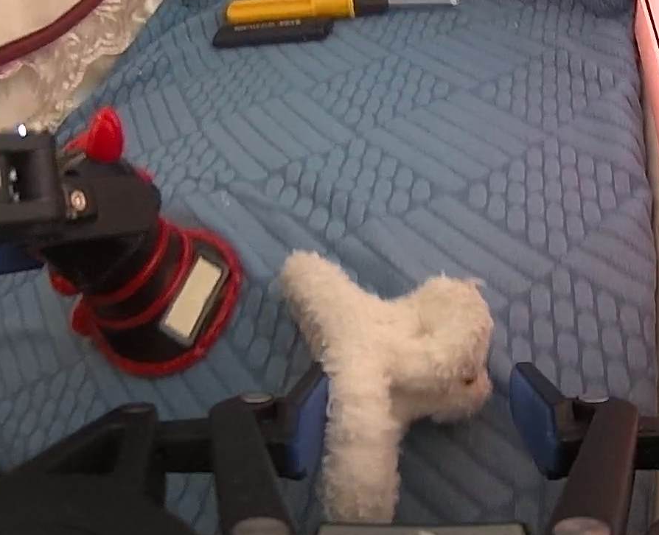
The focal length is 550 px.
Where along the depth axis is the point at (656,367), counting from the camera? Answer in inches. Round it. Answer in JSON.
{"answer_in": 7}
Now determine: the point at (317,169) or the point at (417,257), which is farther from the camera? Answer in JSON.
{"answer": "point at (317,169)"}
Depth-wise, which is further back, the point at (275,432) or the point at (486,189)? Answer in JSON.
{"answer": "point at (486,189)"}
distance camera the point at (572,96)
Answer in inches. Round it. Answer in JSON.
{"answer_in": 10}
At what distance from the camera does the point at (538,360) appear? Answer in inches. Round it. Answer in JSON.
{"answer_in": 7}
